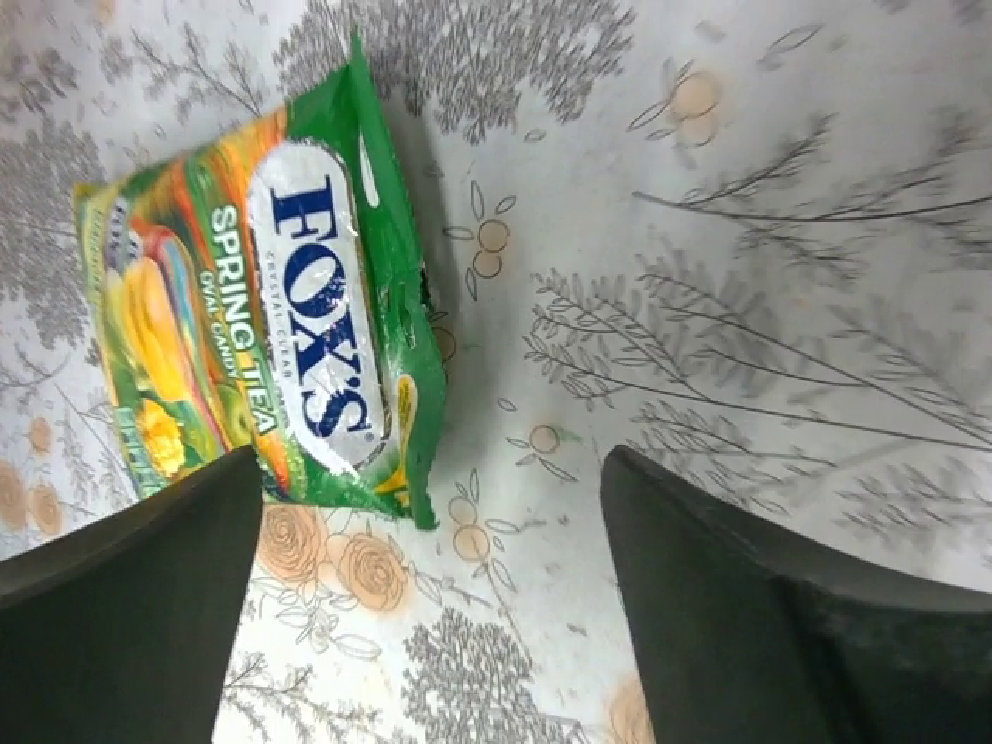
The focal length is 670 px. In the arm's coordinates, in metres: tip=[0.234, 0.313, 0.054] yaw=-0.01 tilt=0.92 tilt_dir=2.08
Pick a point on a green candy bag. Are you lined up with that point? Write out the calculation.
Green candy bag: pixel (251, 254)
Where the gripper would land if lowered straight down: (527, 428)
Offset right in the picture ~ -0.078 m
Offset up in the picture ~ 0.050 m
Picture right, in the arm's axes = (cos(yaw), sin(yaw)) = (cos(-0.01), sin(-0.01)) = (1.000, -0.010)
Picture up, in the arm's axes = (-sin(yaw), cos(yaw)) = (0.010, 1.000)
Move = offset right * picture right + offset up * picture up = -0.078 * (1.000, -0.010) + 0.050 * (0.010, 1.000) = (-0.077, 0.051) m
Target = tip + move = (0.234, 0.313) + (-0.077, 0.051) = (0.157, 0.364) m
Distance to move = sqrt((-0.077)**2 + 0.051**2) = 0.092 m
Lined up (within 0.02 m)? 0.092 >= 0.02, so no
